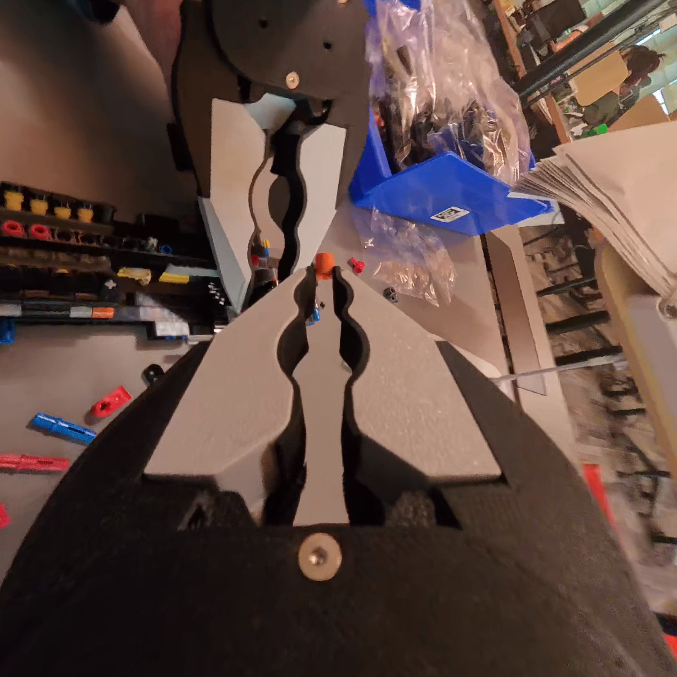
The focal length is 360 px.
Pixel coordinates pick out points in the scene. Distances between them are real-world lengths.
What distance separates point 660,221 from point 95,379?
1.178ft

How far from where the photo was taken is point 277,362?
8.8cm

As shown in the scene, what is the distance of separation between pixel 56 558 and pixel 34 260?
0.434ft

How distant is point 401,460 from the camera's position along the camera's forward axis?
6.9cm

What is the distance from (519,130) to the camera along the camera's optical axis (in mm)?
449

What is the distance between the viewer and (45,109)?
0.173 metres

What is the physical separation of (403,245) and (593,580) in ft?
1.130

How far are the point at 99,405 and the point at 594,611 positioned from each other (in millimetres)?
175

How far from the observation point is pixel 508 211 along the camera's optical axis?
437 mm

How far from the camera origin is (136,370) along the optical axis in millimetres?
178

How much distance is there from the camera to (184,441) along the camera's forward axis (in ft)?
0.229

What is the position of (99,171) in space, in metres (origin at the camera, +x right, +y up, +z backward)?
(-0.132, 0.092, -0.186)

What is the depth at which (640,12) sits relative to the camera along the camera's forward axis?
2.364 ft

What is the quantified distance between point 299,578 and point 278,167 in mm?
188

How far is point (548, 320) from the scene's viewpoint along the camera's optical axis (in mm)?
3116

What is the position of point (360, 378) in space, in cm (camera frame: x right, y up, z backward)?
(0.5, -0.9, -8.4)

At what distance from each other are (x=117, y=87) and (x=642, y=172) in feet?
1.222

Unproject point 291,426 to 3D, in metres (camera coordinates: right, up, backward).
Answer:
(-0.010, -0.017, -0.074)
